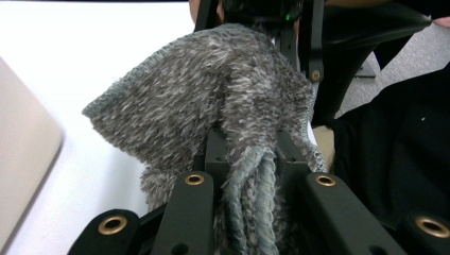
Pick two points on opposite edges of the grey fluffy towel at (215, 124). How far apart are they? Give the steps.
Actual span ≈ 9.1 cm
Endpoints: (163, 48), (294, 238)
Apparent span = sqrt((294 - 163)^2 + (238 - 48)^2) = 231 px
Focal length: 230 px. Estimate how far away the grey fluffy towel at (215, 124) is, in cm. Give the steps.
Distance = focal length * actual span / apparent span = 230 * 9.1 / 231 = 9.1 cm
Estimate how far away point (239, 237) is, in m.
0.069
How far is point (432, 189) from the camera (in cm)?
27.1
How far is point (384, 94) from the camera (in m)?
0.420
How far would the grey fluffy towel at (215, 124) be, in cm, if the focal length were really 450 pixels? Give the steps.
Distance = focal length * actual span / apparent span = 450 * 9.1 / 231 = 17.7 cm
